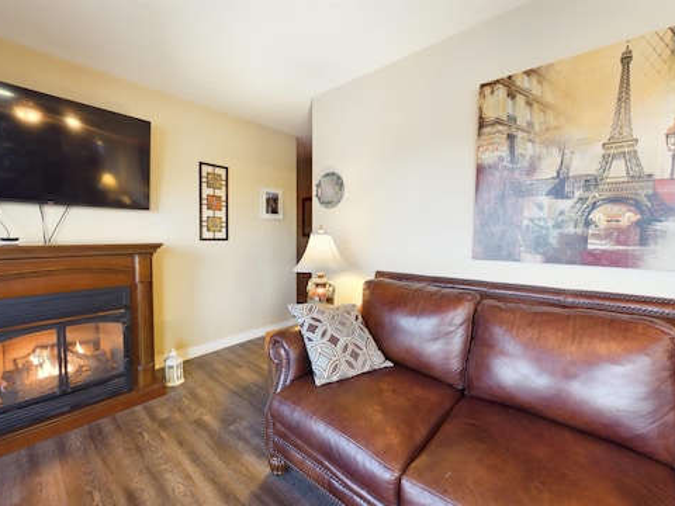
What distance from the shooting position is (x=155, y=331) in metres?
2.56

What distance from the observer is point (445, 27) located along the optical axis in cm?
190

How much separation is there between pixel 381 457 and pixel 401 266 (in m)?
1.43

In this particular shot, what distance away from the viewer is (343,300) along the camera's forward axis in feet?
8.83

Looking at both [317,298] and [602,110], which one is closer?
[602,110]

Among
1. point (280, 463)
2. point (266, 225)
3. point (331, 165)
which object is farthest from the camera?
point (266, 225)

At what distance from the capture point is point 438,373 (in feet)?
5.19

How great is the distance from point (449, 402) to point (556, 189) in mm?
1241

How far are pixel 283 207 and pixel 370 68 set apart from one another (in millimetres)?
1780

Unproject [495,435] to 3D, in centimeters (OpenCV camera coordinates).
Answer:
(58, 68, 115)

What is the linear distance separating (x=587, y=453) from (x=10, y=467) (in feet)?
8.55

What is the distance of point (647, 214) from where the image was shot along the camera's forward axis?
4.81 feet

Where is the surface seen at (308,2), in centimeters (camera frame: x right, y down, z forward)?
(-17, -137, 163)

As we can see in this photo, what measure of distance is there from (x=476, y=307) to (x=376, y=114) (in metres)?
1.65

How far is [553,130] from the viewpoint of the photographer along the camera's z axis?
1.67 metres

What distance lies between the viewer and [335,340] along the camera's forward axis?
1561mm

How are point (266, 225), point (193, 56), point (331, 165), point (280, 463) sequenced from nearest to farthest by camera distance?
1. point (280, 463)
2. point (193, 56)
3. point (331, 165)
4. point (266, 225)

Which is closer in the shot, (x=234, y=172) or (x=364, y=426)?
(x=364, y=426)

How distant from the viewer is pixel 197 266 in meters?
2.84

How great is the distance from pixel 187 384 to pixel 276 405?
134 cm

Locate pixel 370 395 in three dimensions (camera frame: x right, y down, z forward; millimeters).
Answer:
(140, 642, 1359)

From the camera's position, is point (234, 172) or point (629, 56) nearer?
point (629, 56)

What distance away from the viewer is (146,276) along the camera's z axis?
2.13 meters
